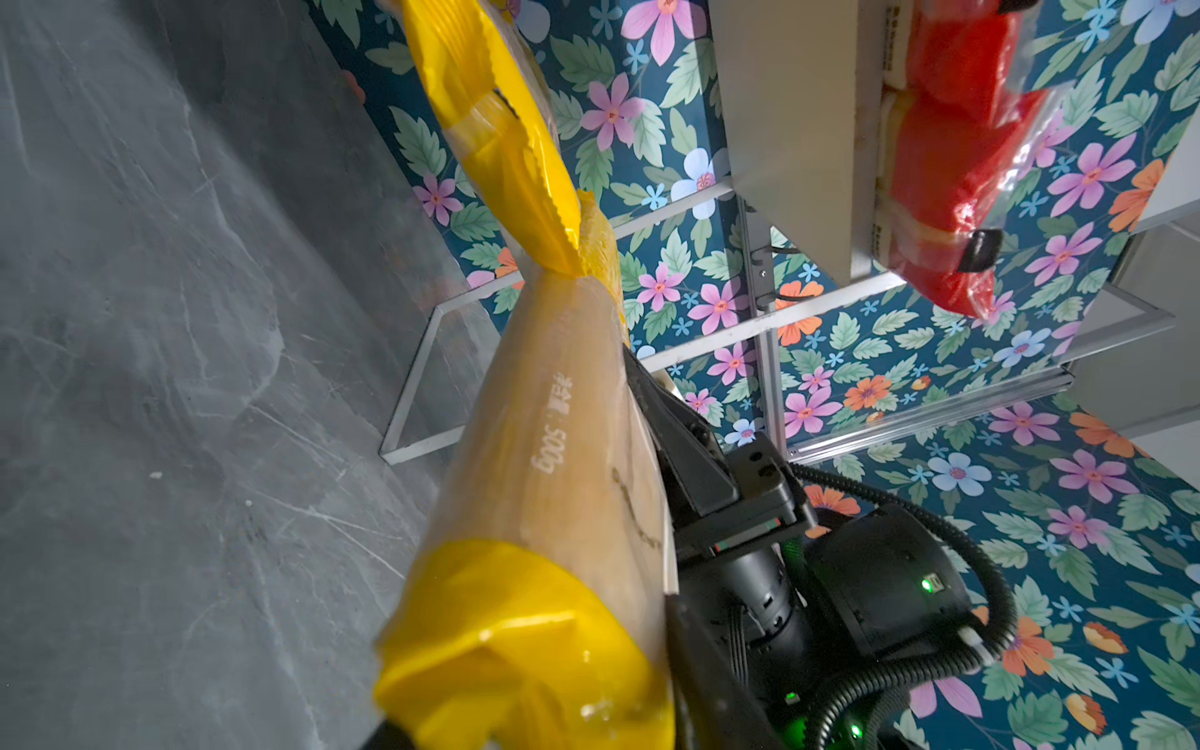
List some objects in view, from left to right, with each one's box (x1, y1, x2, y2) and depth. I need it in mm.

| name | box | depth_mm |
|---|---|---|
| red plastic bag | [877, 90, 1058, 273] | 161 |
| red plastic bag | [884, 0, 1038, 126] | 136 |
| red plastic bag | [888, 249, 995, 318] | 180 |

